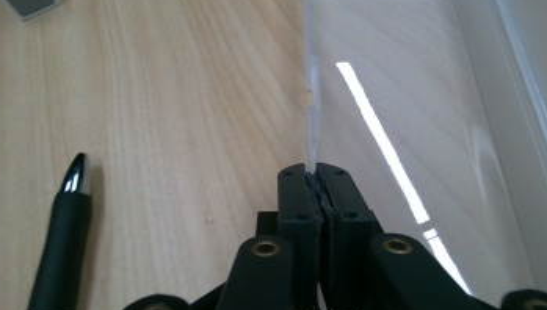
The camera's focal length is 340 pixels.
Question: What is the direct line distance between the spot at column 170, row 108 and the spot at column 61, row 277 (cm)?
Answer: 7.0 centimetres.

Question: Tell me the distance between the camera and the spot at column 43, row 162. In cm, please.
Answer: 13.1 centimetres.

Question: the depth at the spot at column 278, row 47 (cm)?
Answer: 14.9 centimetres.

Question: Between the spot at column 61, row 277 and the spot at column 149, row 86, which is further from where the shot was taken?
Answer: The spot at column 149, row 86.

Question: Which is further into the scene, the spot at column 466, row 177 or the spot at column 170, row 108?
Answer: The spot at column 170, row 108.

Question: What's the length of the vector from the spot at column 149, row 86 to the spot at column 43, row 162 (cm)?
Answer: 4.9 centimetres.

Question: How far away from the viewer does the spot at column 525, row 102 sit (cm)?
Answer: 12.0 centimetres.

